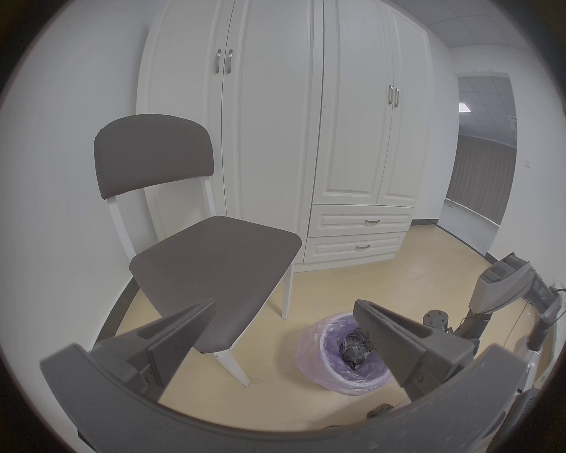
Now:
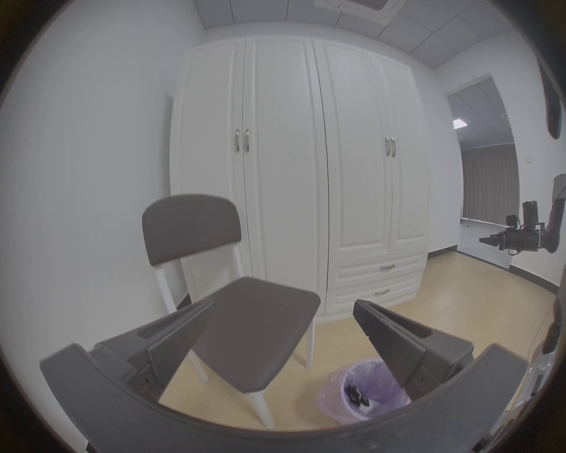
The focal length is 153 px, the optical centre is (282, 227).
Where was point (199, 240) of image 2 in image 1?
[162, 167]
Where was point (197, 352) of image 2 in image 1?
[153, 300]
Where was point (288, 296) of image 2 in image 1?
[265, 236]
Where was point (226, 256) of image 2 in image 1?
[196, 192]
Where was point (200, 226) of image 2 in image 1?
[164, 151]
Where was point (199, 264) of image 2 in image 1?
[168, 204]
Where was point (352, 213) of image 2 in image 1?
[343, 156]
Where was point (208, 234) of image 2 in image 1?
[173, 161]
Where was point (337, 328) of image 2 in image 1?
[314, 279]
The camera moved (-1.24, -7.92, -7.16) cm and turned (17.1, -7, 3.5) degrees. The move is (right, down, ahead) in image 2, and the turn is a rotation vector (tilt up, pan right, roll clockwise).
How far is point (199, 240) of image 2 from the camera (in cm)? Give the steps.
Match in image 1: (162, 167)
Lens distortion: too large to triangulate
Depth by eye ≈ 48.9 cm
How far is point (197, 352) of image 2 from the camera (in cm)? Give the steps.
Match in image 1: (153, 300)
Lens distortion: too large to triangulate
Depth by eye ≈ 27.5 cm
